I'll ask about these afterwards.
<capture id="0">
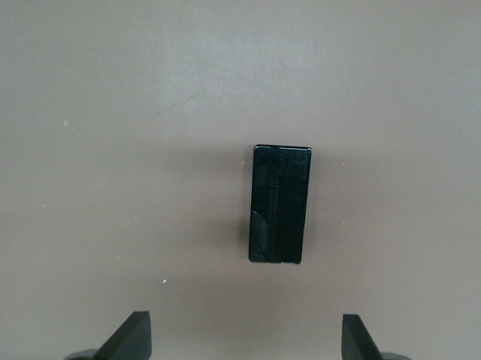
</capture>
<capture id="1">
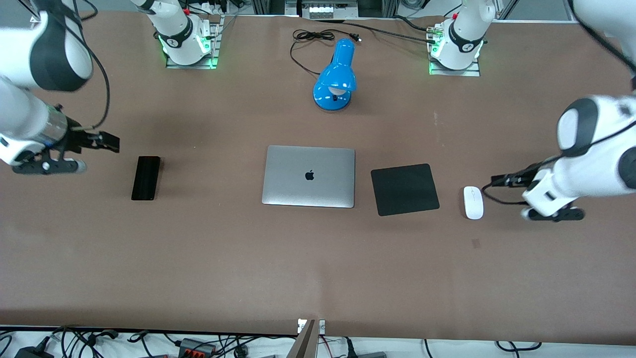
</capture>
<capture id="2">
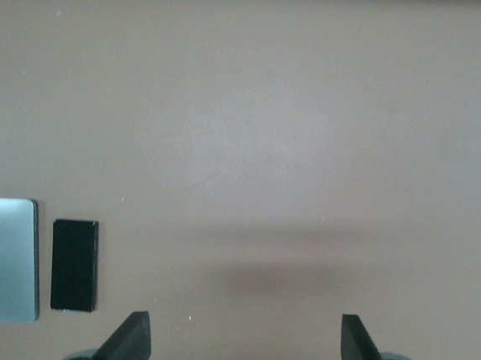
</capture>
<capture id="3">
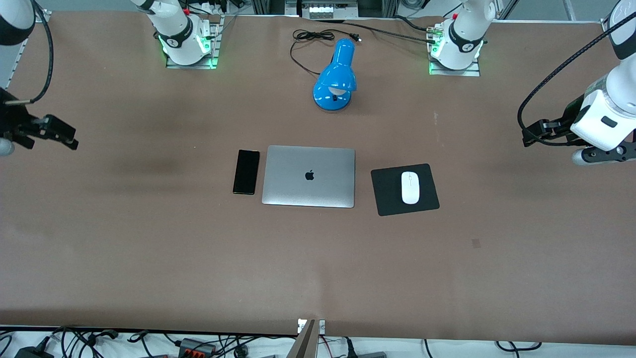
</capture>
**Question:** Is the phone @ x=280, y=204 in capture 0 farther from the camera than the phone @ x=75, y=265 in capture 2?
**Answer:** nope

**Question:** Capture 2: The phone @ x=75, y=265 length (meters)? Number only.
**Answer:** 0.157

